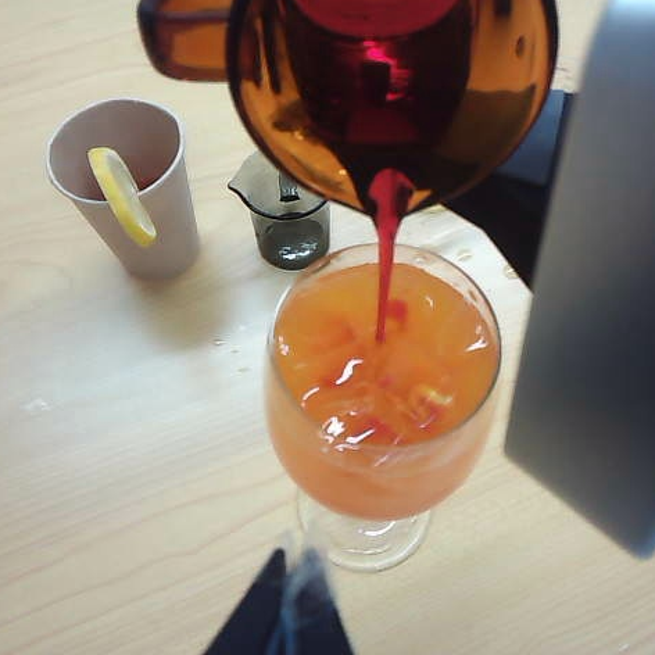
**What's the depth to the lemon slice?
a. 30.2cm b. 18.4cm**
a

**Quick one: lateral offset from the jaws to the lemon slice?
a. right by 10.4cm b. left by 10.4cm**
b

